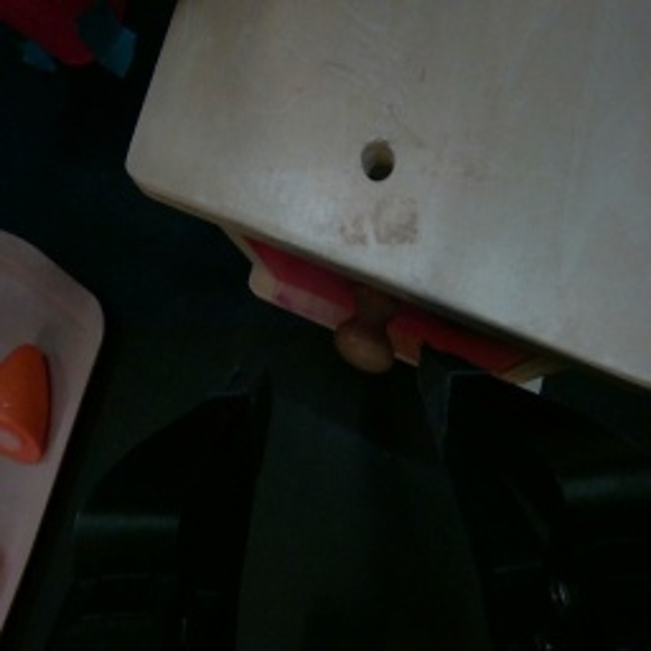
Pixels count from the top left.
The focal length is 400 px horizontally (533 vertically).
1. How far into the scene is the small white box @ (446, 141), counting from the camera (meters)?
0.103 m.
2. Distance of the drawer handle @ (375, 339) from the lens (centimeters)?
15.4 cm.
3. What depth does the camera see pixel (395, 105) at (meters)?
0.106 m.
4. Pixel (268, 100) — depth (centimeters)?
11.1 cm.
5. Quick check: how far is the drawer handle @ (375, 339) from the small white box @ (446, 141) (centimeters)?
6.6 cm.
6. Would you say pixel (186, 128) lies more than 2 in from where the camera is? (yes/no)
Yes.
